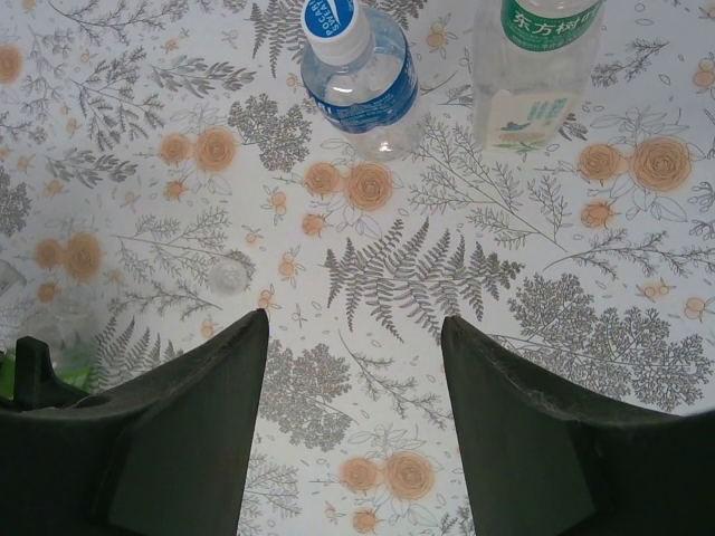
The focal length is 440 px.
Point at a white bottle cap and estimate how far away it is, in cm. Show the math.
Location: (336, 27)
Endpoints: (305, 32), (370, 32)
Size in the image = 370 - 305 = 65 px
Real size ~ 3.2 cm
Distance = focal length * real size / size in the image = 440 * 3.2 / 65 = 21.7 cm
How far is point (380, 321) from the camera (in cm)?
36.1
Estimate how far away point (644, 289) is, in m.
0.318
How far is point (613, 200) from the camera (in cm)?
32.3
